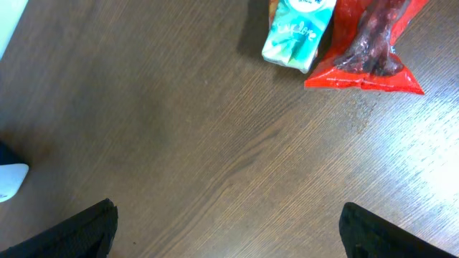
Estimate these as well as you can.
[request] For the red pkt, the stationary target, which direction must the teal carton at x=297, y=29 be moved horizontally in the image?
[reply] Right
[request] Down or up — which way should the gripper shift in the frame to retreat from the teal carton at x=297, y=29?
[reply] Down
